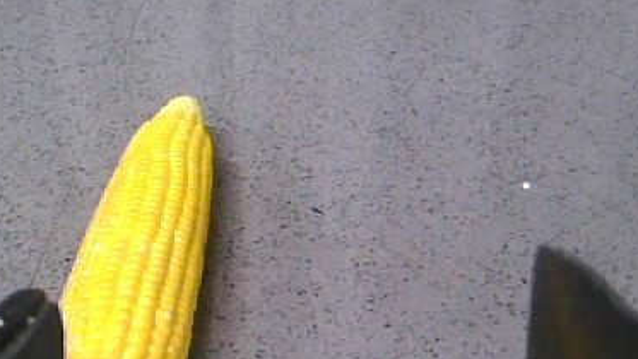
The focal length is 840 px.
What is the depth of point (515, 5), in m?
0.571
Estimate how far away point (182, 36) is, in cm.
54.0
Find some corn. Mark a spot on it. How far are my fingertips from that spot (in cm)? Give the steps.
Where the fingertips would meet: pixel (306, 344), depth: about 11.7 cm
Corn: pixel (132, 286), depth: about 30.7 cm
Ahead = object depth - fingertip depth = 30.7 - 11.7 = 19.0 cm
Right of the fingertips: about -5.8 cm
Down from the fingertips: about 3.1 cm
Distance = sqrt(ahead^2 + right^2 + down^2) = sqrt(19.0^2 + (-5.8)^2 + 3.1^2) = 20.1 cm
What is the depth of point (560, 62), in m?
0.515
